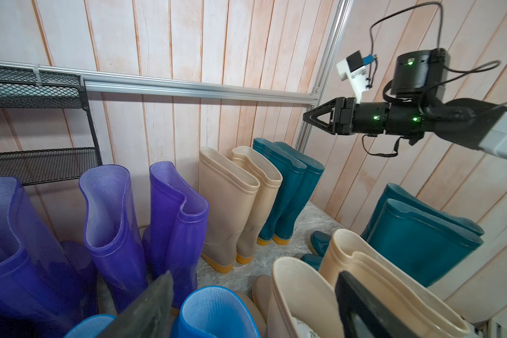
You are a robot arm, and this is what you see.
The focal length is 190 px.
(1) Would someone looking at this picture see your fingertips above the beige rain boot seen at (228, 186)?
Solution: No.
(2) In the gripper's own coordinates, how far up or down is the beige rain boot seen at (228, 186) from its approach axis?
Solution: Go 0.100m down.
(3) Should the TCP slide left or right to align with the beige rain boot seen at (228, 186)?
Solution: Should be left.
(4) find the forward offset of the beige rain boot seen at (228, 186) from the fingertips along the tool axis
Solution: 0.256m in the pointing direction.
